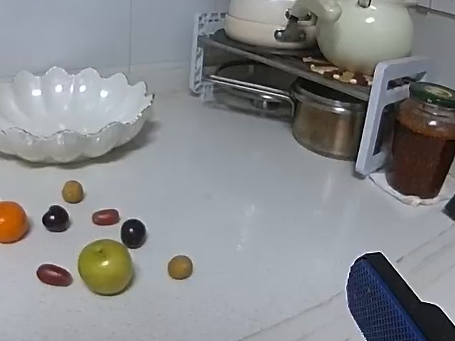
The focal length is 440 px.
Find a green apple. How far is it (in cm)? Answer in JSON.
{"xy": [102, 263], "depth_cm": 35.9}
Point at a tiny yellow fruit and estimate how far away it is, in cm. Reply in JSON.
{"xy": [178, 266], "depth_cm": 39.5}
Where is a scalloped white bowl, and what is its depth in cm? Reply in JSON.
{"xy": [59, 117], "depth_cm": 72.8}
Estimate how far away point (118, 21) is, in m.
0.810
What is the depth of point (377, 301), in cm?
8.7
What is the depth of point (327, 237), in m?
0.466
